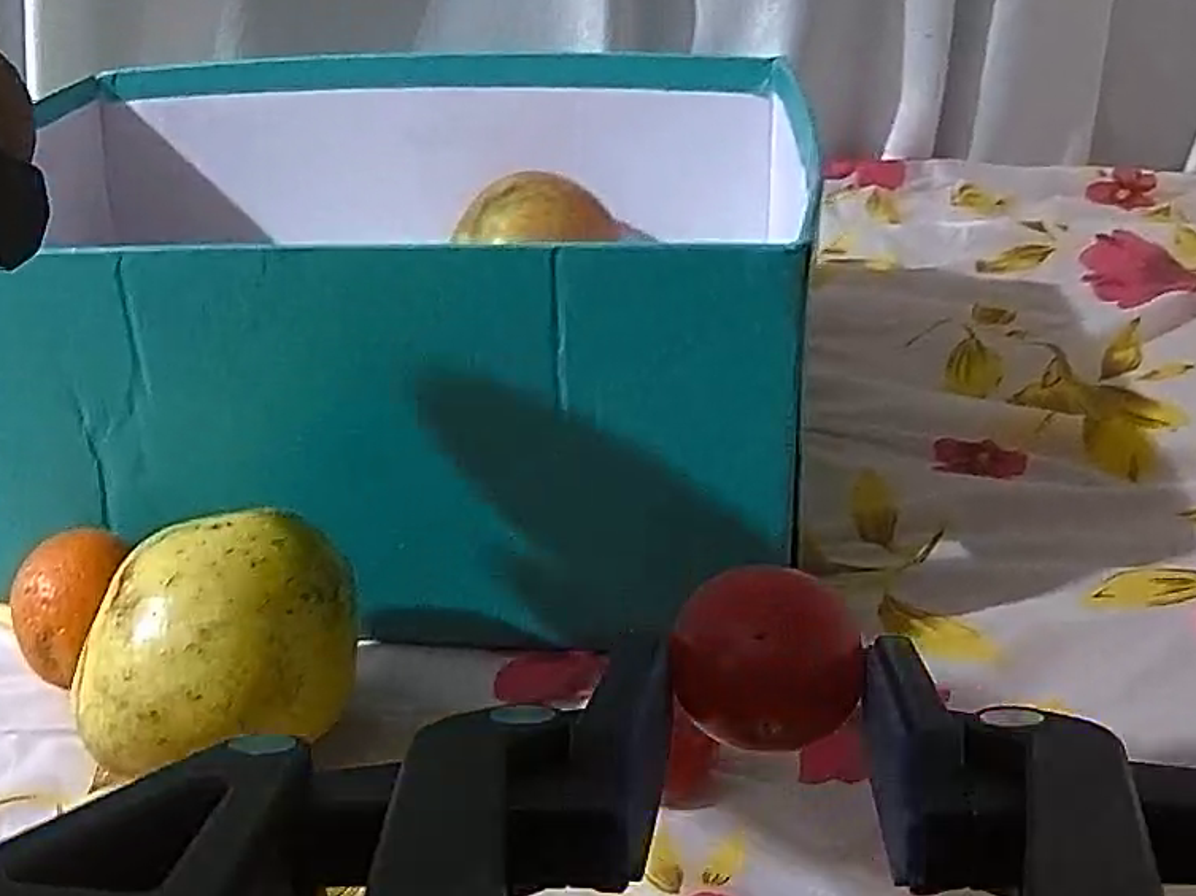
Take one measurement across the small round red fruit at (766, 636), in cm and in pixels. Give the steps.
True size: about 2.2 cm
Endpoints: (766, 567), (766, 753)
Size in pixels = 753 - 567 = 186 px
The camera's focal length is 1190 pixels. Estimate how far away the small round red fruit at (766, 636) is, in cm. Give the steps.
Distance = focal length * true size / size in pixels = 1190 * 2.2 / 186 = 14.1 cm
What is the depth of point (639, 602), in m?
0.29
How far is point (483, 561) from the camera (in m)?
0.28
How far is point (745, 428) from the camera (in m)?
0.27
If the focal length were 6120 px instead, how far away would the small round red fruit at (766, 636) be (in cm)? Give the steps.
Distance = focal length * true size / size in pixels = 6120 * 2.2 / 186 = 72.4 cm
